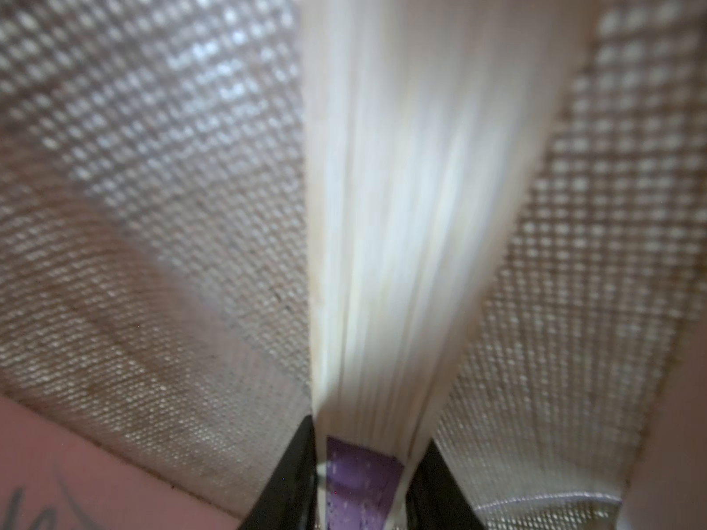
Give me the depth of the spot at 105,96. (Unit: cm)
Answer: It's roughly 4.9 centimetres from the lens.
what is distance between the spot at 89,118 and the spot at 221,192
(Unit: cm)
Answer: Approximately 2.4 centimetres.
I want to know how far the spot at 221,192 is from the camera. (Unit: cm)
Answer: About 5.7 centimetres from the camera.
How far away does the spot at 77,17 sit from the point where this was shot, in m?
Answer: 0.043 metres, roughly.
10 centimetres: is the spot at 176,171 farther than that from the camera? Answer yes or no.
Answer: No.
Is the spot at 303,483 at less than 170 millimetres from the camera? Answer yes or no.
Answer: Yes.
